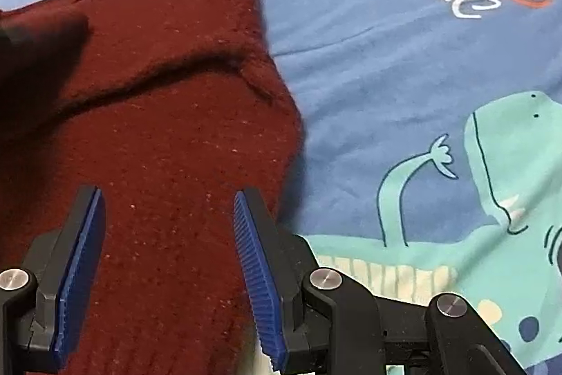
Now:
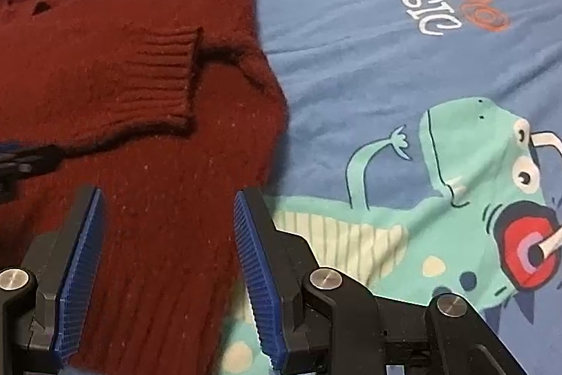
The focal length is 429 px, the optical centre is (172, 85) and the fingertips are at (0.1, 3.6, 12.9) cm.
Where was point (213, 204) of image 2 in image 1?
[213, 248]
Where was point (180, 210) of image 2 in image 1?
[173, 258]
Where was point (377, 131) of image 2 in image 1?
[414, 144]
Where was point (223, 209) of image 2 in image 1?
[224, 250]
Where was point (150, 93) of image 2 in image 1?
[139, 112]
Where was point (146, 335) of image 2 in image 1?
out of view
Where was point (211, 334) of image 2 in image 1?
out of view
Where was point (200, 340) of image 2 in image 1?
out of view
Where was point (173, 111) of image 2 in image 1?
[165, 135]
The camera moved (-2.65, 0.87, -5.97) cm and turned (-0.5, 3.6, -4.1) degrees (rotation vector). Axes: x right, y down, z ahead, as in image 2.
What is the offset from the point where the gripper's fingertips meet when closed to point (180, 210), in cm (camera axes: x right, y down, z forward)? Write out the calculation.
In image 1: (173, 258)
Lens distortion: small
Without the rotation = (173, 258) rotated by (0.5, -3.6, 4.1) degrees = (134, 253)
Parallax in x = 134 - 180 = -46 px
Pixels from centre = 134 - 172 = -38 px
Depth = (focal length * move right - pixels from centre * move ahead) / parallax = (429 * (-2.65) - (-38) * (-5.97)) / (-46) = (-1136.85 - 226.86) / (-46) = -1363.71 / (-46) = 29.6 cm
Right of the camera ≈ 0.6 cm
Down from the camera ≈ 8.9 cm
Offset = (right, down, depth) - fingertips = (0.6, 8.9, 29.6) - (0.1, 3.6, 12.9) = (0.5, 5.3, 16.7) cm
Between the fingers? no
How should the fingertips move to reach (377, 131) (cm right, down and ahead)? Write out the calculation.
In image 1: (414, 144)
Lens distortion: too large to triangulate
Estimated depth ≈ 30.1 cm
Right of the camera ≈ 15.8 cm
Down from the camera ≈ 3.6 cm
Offset = (right, down, depth) - fingertips = (15.8, 3.6, 30.1) - (0.1, 3.6, 12.9) = (15.7, 0.0, 17.2) cm
Between the fingers? no
